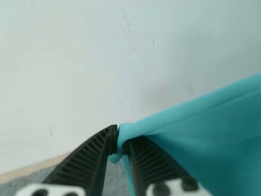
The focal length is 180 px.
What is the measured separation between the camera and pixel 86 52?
0.708ft

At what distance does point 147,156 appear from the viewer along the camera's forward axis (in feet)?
0.327

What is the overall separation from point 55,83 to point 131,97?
0.100 m

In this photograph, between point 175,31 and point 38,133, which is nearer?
point 175,31

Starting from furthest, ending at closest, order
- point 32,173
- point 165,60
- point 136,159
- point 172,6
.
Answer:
point 32,173 > point 165,60 > point 172,6 > point 136,159

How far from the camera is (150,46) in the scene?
21.4 centimetres

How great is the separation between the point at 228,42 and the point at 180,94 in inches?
3.43

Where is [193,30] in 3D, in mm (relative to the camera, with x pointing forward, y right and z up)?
(208, 72, 76)

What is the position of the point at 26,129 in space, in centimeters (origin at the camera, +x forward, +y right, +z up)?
(26.7, -14.9, -4.4)

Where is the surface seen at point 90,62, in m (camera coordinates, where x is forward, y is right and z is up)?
(0.220, -0.047, 0.042)

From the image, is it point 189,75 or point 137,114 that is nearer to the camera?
point 189,75

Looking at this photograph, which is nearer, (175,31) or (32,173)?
(175,31)

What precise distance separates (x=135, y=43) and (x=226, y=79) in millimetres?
142

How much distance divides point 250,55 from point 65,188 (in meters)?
0.262

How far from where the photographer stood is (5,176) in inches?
12.81

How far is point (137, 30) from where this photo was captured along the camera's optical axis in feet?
0.675

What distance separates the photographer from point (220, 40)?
0.220 m

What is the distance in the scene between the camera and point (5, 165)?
12.22 inches

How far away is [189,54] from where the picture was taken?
226 millimetres

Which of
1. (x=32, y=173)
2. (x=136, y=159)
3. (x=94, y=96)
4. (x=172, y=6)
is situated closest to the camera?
(x=136, y=159)

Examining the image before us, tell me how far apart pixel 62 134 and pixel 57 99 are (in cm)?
6.9

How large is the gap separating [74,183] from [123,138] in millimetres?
48

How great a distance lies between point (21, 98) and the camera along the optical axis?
0.777 ft
